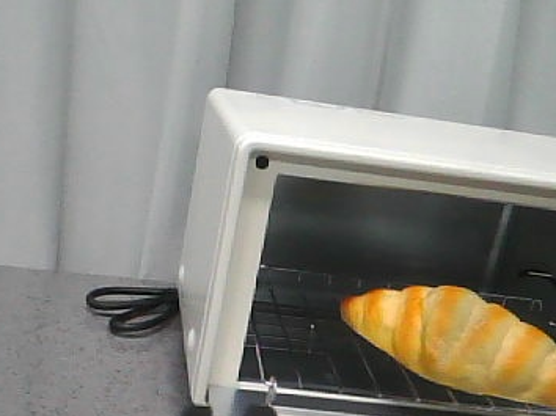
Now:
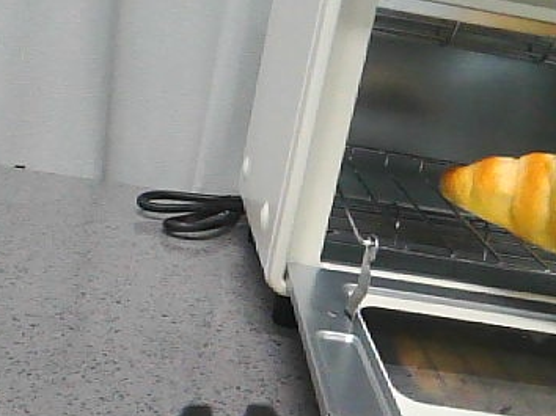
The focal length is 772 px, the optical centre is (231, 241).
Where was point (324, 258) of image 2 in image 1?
[240, 377]
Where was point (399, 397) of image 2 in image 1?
out of view
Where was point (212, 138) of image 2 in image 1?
[155, 230]
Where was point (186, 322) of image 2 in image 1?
out of view
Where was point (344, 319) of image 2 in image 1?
out of view
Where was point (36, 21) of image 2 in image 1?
out of view
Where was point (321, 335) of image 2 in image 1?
out of view
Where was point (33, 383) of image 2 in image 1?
out of view
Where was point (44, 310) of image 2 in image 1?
out of view
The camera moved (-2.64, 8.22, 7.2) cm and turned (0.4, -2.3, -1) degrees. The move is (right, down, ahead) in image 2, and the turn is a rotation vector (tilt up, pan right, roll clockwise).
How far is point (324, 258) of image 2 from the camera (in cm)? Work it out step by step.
Match in image 1: (240, 377)
Lens distortion: small
With the camera's turn undone = (240, 377) rotated by (-0.4, 2.3, 1) degrees = (269, 383)
Disparity in y = 383 − 258 = 125 px
Pixels from centre = 383 − 241 = 142 px
Depth = (focal length × move down − pixels from centre × move ahead) / disparity = (772 × 8.22 − 142 × 7.2) / 125 = (6345.84 − 1022.4) / 125 = 5323.44 / 125 = 42.6 cm
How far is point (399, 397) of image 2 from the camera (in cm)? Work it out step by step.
Match in image 1: out of view, so can't triangulate
Depth by eye ≈ 30.5 cm
